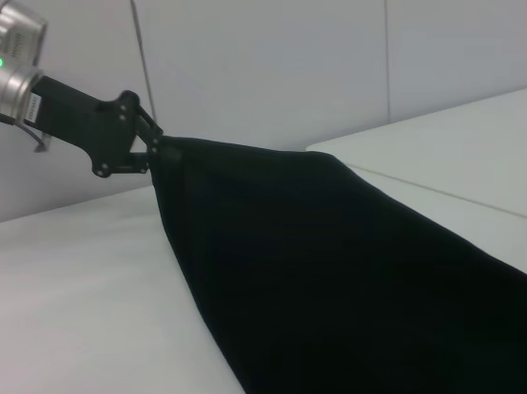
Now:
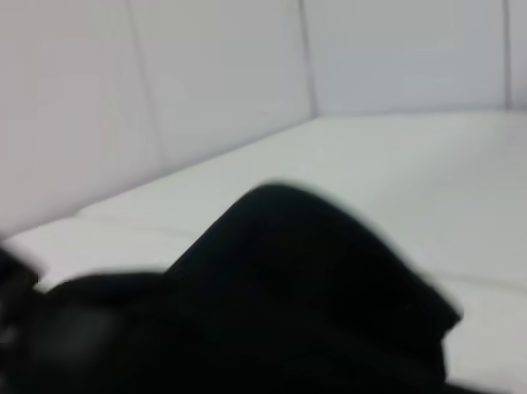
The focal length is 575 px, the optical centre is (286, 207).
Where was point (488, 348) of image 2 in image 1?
out of view
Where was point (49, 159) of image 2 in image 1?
[282, 96]
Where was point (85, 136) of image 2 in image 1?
[316, 76]
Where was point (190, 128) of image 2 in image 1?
[415, 78]
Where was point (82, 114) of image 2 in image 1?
[316, 55]
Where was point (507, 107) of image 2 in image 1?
out of view
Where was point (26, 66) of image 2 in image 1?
[275, 4]
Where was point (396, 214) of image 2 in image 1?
out of view
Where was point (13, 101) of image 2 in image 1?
[260, 36]
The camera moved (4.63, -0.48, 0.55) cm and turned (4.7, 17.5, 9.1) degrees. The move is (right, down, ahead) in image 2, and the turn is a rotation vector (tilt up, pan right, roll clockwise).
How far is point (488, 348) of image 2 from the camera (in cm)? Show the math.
Same point in image 1: out of view, so can't triangulate
Depth by eye: about 34.0 cm
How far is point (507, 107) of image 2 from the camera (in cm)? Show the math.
Same point in image 1: out of view, so can't triangulate
Depth by eye: about 94.9 cm
